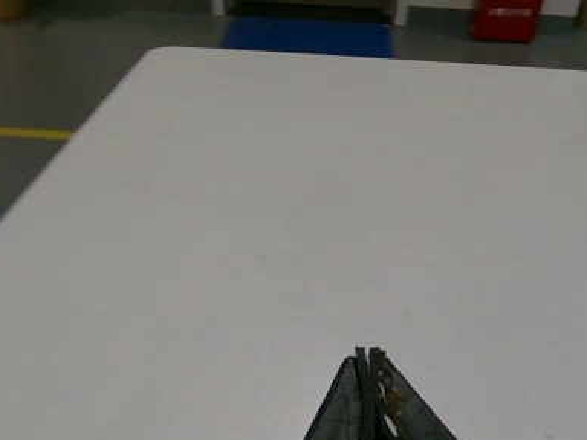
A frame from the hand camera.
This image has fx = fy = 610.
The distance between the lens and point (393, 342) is 32.3cm.
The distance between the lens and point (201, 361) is 30.8cm.
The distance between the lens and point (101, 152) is 51.4cm.
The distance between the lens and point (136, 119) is 57.0cm.
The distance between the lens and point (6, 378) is 29.7cm.
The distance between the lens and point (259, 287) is 36.1cm.
